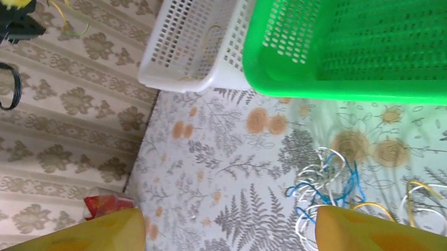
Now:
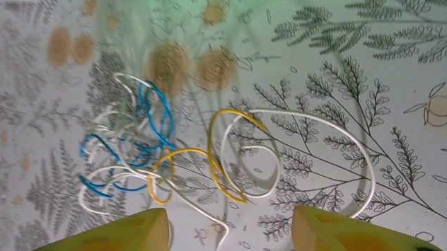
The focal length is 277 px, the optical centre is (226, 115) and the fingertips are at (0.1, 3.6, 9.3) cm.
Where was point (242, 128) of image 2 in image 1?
[414, 195]
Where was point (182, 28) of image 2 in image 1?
[364, 122]
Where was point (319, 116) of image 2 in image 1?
out of view
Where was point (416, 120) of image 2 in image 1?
out of view
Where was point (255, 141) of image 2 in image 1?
[426, 206]
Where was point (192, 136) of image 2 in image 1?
[369, 196]
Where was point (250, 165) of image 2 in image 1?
[420, 223]
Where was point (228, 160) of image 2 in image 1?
[402, 216]
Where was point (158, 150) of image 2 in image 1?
[340, 202]
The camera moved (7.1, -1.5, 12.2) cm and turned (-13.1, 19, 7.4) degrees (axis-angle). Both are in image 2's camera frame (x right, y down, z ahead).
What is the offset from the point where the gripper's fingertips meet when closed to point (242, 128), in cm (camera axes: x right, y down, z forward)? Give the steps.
Same point in image 1: (414, 195)
Lens distortion: too large to triangulate
Depth ≈ 16.6 cm
Right of the camera = (x − centre x) × depth ÷ focal length = (242 − 226) × 16.6 ÷ 277 = 1.0 cm
Down from the camera = (y − centre y) × depth ÷ focal length = (128 − 115) × 16.6 ÷ 277 = 0.8 cm
From the fingertips = (right, down, depth) − fingertips = (1.0, 0.8, 16.6) − (0.1, 3.6, 9.3) = (0.9, -2.8, 7.3) cm
Between the fingers? no
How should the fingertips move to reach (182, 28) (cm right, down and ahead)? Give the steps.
Same point in image 1: (364, 122)
Lens distortion: small
Corrected for the turn = (364, 122) rotated by (13.1, -19, -7.4) degrees = (260, 49)
Disparity in x = 260 − 182 = 78 px
Pixels from centre = 260 − 226 = 34 px
Depth = (focal length × move right − pixels from centre × move ahead) ÷ disparity = (277 × 7.1 − 34 × 12.2) ÷ 78 = (1966.7 − 414.8) ÷ 78 = 1551.9 ÷ 78 = 19.9 cm
Right of the camera = (x − centre x) × depth ÷ focal length = (182 − 226) × 19.9 ÷ 277 = -3.2 cm
Down from the camera = (y − centre y) × depth ÷ focal length = (28 − 115) × 19.9 ÷ 277 = -6.3 cm
From the fingertips = (right, down, depth) − fingertips = (-3.2, -6.3, 19.9) − (0.1, 3.6, 9.3) = (-3.3, -9.9, 10.6) cm
Between the fingers? no
